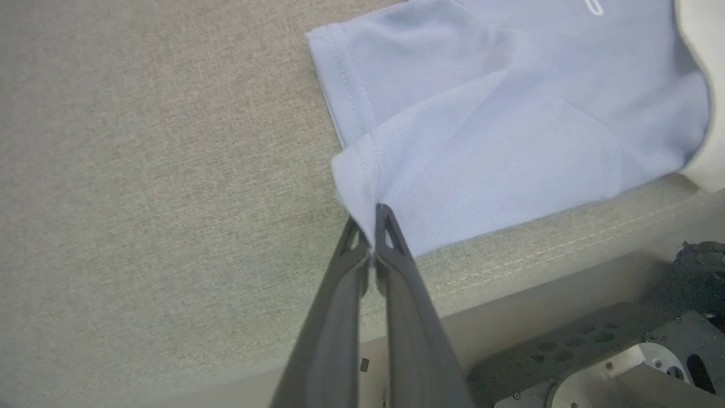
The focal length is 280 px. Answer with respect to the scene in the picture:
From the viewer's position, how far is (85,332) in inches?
5.85

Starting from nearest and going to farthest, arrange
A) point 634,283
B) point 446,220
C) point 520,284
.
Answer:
point 446,220
point 520,284
point 634,283

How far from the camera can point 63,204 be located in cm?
14.9

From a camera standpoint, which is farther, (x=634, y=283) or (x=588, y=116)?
(x=634, y=283)

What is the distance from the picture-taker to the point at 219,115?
5.77 inches

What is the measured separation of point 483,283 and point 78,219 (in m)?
0.23

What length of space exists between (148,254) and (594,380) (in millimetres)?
465

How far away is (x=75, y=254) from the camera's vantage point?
148 mm

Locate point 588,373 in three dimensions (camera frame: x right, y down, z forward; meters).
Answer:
(0.271, 0.215, 0.311)

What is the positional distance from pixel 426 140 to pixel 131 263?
6.65 inches

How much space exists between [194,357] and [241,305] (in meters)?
0.04

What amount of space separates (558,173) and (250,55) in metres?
0.17

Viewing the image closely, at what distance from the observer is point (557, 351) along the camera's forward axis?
1.187ft

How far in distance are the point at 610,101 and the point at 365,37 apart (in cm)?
13.5

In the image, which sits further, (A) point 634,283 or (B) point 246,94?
(A) point 634,283

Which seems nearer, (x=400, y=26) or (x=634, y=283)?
(x=400, y=26)

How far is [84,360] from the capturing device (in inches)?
5.91

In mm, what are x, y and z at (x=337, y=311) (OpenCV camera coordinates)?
(-6, 28, 65)

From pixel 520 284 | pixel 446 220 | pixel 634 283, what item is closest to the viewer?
pixel 446 220

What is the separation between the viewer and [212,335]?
5.92 inches

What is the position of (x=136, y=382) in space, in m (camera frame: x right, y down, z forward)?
(-0.131, 0.110, 0.152)

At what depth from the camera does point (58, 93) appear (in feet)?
0.50

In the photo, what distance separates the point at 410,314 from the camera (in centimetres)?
6.4
